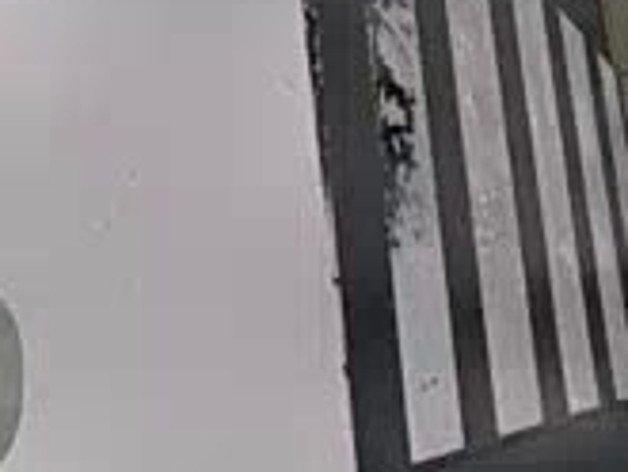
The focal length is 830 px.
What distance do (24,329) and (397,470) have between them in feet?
6.910

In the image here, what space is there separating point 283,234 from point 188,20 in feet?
0.497

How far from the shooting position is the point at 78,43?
0.407 m

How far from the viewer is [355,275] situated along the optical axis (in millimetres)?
2302

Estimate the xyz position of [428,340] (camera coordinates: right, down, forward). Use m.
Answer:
(0.340, 0.323, 2.646)

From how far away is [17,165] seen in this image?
0.361 m

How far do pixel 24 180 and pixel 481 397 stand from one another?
277.3cm

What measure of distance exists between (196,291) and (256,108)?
0.145 metres

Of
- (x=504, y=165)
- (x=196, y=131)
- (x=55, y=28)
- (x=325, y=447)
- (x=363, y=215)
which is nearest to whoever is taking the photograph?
(x=55, y=28)

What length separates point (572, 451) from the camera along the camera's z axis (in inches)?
150.56

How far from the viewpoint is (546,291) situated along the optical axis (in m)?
3.868

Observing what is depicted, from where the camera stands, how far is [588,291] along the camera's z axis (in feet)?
14.812

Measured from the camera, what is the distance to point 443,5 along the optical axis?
3275 millimetres

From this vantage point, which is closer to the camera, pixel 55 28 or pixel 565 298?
pixel 55 28

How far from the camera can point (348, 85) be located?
95.83 inches

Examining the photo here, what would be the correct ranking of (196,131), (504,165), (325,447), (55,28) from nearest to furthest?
(55,28), (196,131), (325,447), (504,165)

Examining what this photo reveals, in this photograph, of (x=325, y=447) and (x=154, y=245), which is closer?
(x=154, y=245)

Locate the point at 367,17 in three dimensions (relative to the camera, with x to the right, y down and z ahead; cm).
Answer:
(15.7, -69.2, 263.4)

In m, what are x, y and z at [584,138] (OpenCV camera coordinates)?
(1.535, -0.568, 5.026)

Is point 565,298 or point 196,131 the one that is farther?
point 565,298

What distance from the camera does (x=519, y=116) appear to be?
3.953 m

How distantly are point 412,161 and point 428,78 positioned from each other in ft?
1.321

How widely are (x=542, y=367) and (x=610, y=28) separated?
140.35 inches
